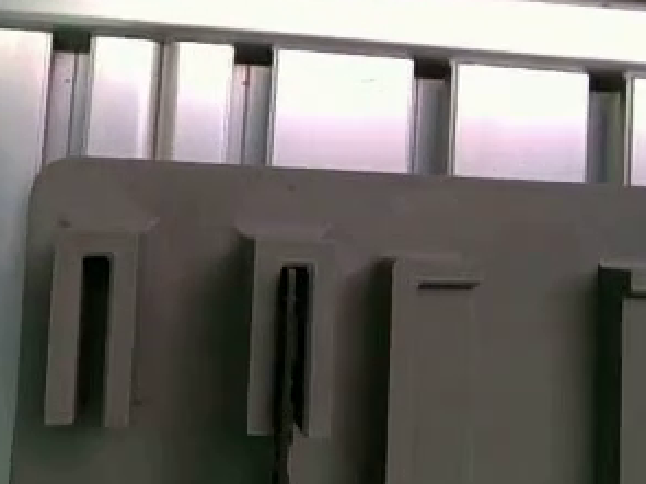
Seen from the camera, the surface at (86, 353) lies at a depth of 16cm.
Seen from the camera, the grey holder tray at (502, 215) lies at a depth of 19cm.
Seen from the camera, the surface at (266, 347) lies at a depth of 16cm.
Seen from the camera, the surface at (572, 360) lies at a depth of 19cm.
